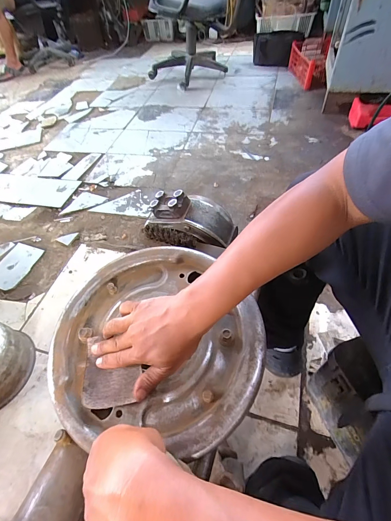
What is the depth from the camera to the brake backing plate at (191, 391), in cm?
39.5
